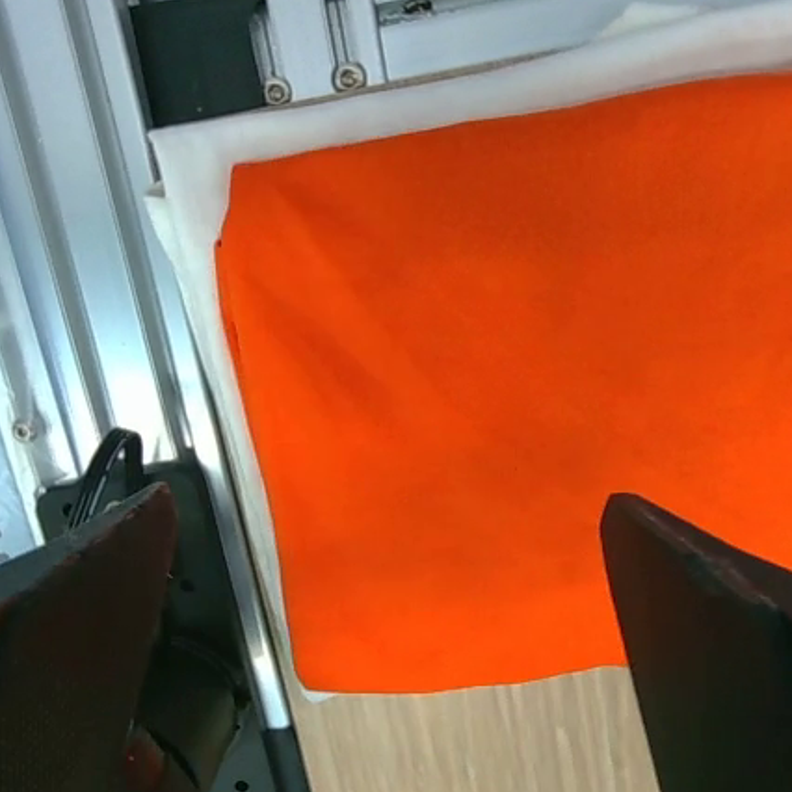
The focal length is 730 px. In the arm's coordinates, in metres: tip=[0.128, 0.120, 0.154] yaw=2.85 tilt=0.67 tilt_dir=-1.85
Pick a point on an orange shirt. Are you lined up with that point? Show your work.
Orange shirt: at (577, 344)
Where the gripper would land, going straight down: (401, 414)
Gap right in the picture ≈ 0.059 m
Gap up in the picture ≈ 0.024 m
Picture right, in the arm's axes = (cos(yaw), sin(yaw)) = (cos(2.85), sin(2.85)) = (-0.958, 0.287)
Picture up, in the arm's axes = (-sin(yaw), cos(yaw)) = (-0.287, -0.958)
Move = gap right × picture right + gap up × picture up = 0.059 × (-0.958, 0.287) + 0.024 × (-0.287, -0.958) = (-0.063, -0.006) m
Goal = tip + move = (0.128, 0.120) + (-0.063, -0.006) = (0.065, 0.114) m
Distance to move = √((-0.063)² + (-0.006)²) = 0.063 m
Lined up (within 0.02 m)? 0.063 ≥ 0.02, so no
